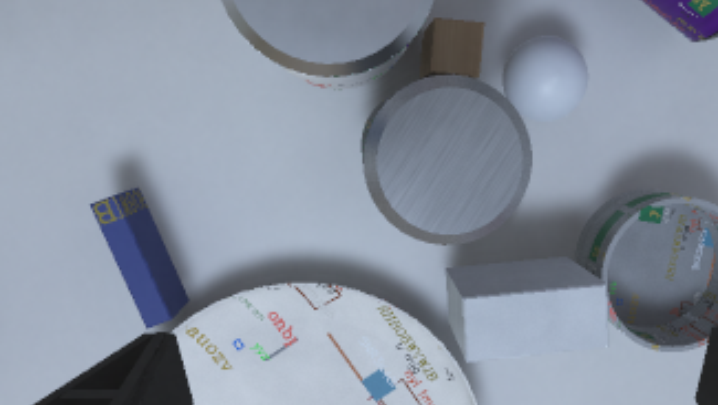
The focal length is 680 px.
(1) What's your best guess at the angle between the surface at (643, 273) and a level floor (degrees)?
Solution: 0
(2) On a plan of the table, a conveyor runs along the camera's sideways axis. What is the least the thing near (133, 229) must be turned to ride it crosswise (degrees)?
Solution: 21
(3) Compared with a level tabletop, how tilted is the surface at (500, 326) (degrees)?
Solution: 0
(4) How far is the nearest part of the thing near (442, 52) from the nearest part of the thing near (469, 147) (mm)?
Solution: 5
